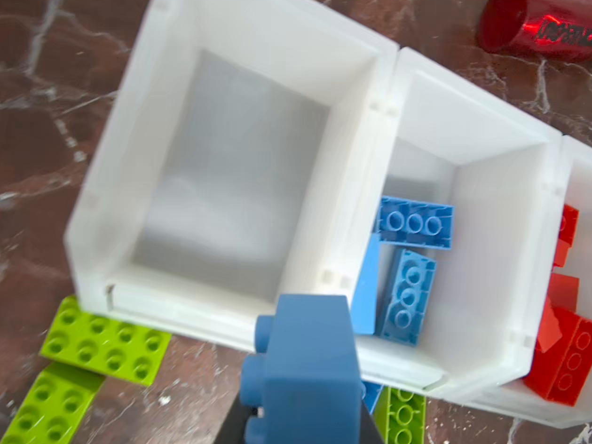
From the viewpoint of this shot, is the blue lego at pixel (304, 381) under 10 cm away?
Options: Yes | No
Yes
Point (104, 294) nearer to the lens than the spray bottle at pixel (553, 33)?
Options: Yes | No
Yes
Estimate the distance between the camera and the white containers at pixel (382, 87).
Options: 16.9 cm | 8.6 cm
16.9 cm
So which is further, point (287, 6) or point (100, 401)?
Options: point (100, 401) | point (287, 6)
point (100, 401)
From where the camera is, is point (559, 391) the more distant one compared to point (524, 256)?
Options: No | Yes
Yes
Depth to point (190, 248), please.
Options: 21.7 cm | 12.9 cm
21.7 cm
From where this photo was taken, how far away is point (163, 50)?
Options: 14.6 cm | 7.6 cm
14.6 cm
